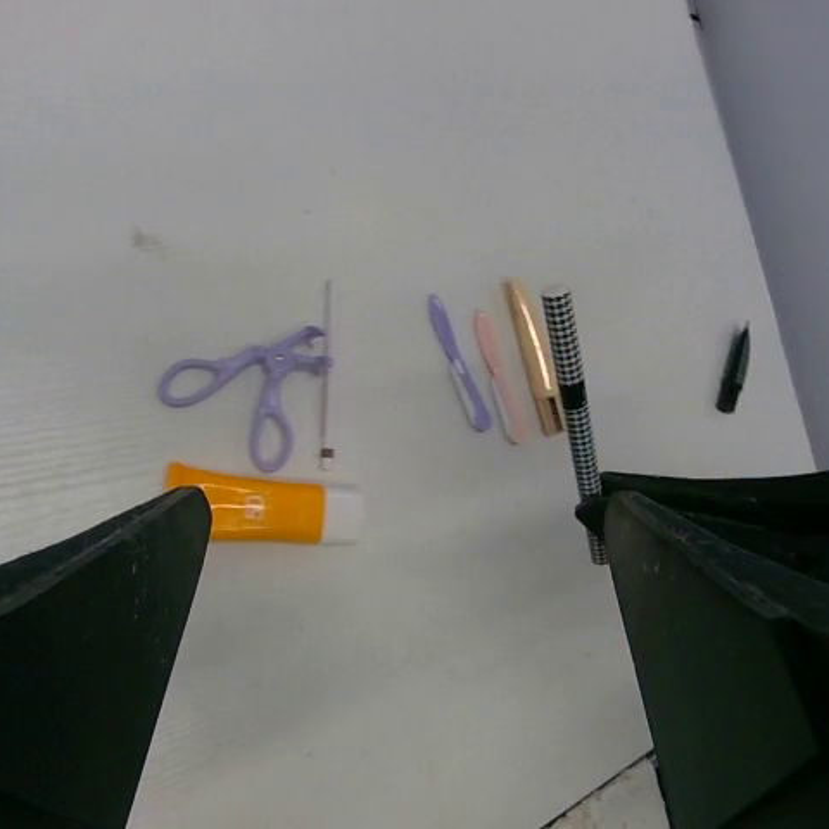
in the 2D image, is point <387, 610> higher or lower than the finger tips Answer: lower
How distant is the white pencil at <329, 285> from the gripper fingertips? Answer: 32.3 cm
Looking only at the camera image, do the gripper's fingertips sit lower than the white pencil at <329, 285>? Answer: yes
